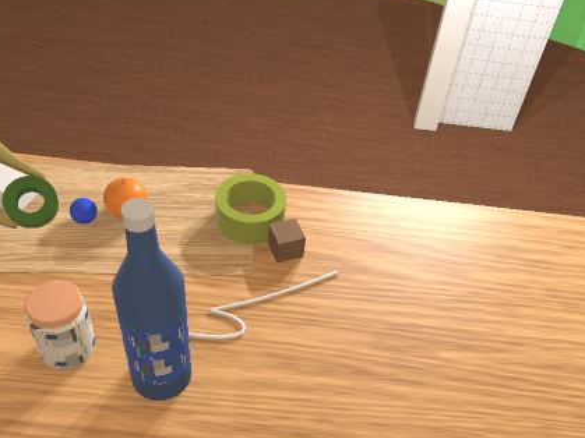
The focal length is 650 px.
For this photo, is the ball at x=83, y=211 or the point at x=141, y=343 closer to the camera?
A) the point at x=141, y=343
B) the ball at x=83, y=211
A
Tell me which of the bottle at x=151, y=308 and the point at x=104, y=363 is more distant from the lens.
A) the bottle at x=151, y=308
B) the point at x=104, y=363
B
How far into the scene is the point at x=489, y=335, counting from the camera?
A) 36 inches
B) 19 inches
A
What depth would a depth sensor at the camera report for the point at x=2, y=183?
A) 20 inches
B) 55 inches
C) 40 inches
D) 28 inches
C
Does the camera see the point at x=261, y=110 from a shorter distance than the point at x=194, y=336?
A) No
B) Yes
A
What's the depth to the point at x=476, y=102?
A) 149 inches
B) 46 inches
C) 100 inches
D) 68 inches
C
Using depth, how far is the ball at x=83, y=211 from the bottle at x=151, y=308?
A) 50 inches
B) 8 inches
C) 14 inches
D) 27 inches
C
